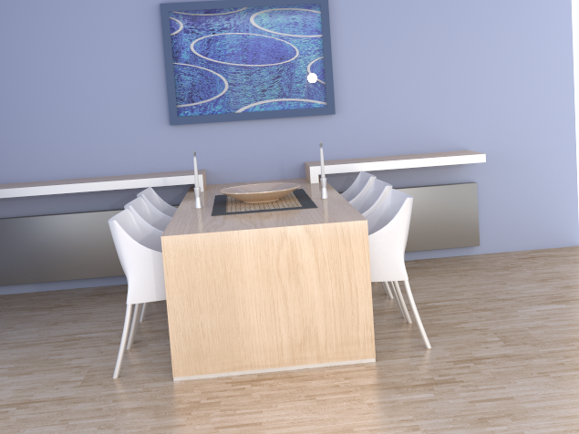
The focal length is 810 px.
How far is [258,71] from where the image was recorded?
6.06m

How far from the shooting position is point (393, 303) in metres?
5.15

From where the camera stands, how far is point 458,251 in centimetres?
642

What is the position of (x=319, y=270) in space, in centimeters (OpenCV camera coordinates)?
(15, 26, 398)

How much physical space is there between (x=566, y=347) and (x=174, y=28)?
3608 millimetres

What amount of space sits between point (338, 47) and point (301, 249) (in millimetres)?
2641

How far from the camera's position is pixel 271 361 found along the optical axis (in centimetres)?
403

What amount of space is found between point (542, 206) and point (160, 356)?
3467 millimetres

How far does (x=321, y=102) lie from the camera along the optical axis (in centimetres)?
612

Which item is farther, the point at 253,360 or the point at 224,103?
the point at 224,103

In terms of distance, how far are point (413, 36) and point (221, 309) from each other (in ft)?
10.3

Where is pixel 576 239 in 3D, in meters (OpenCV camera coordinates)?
(2.32, 0.18, 6.47)

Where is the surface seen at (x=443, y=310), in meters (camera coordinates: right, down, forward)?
(0.93, 0.57, 4.90)

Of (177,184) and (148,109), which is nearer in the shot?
(177,184)

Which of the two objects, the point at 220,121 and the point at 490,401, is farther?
the point at 220,121

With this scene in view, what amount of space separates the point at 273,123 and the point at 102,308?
73.2 inches

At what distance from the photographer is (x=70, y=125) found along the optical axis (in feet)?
20.0

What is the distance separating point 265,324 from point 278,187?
1.35 m

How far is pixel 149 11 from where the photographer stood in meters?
6.02

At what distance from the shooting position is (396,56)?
617cm

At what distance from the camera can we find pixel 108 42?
6.04 m

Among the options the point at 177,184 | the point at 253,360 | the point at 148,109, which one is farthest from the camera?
the point at 148,109

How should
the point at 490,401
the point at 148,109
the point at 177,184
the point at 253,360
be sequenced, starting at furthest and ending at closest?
the point at 148,109, the point at 177,184, the point at 253,360, the point at 490,401
